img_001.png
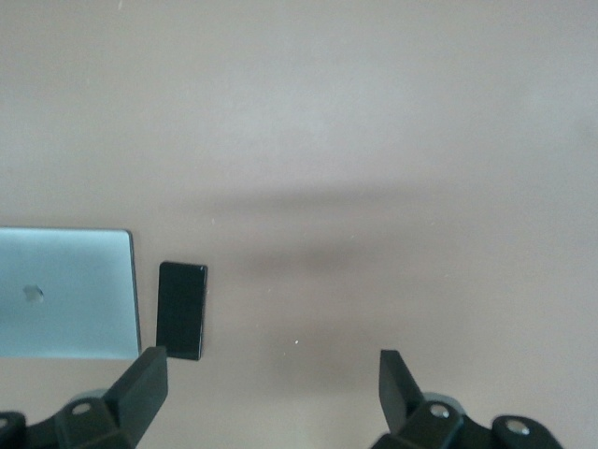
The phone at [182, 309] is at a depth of 56.6 cm.
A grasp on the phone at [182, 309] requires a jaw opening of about 7.5 cm.
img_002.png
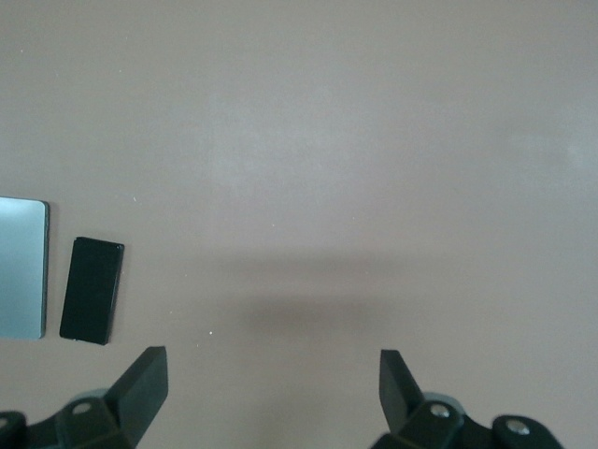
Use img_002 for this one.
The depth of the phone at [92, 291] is 54.4 cm.
